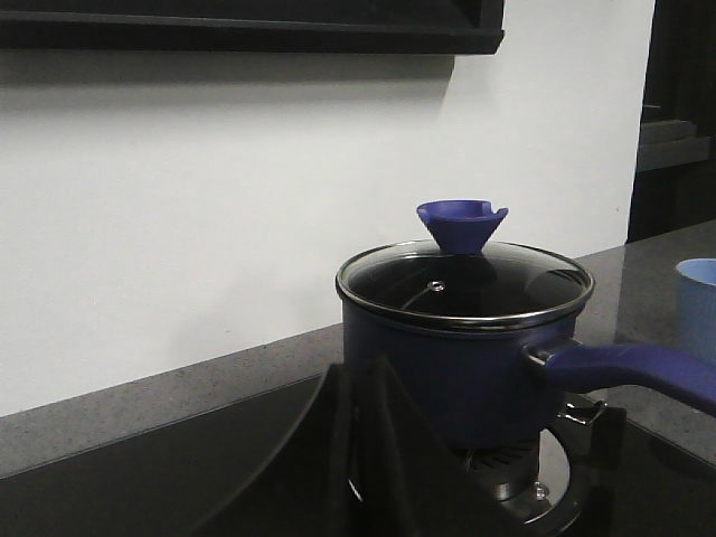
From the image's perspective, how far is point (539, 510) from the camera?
35.1 centimetres

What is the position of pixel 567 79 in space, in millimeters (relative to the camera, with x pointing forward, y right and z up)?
(766, 288, 229)

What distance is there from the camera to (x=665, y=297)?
72.0 cm

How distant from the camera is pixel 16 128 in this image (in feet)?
1.378

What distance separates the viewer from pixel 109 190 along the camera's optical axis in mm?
470

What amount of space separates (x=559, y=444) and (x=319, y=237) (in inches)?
12.39

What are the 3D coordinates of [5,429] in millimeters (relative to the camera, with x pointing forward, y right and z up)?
(449, -286, -148)

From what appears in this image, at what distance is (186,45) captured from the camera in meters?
0.425

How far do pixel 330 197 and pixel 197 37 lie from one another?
0.734ft

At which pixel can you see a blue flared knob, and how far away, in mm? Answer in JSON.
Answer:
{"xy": [461, 224], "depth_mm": 352}

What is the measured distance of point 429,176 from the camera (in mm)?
678

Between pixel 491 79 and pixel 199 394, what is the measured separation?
0.499m

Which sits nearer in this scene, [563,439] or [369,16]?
[563,439]

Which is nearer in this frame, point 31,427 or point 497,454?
point 497,454

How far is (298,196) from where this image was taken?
57.7 cm

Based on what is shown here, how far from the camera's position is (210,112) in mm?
504

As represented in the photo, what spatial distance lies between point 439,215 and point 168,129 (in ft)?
0.850

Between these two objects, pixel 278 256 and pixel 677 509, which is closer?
pixel 677 509

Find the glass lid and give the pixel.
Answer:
(464,280)
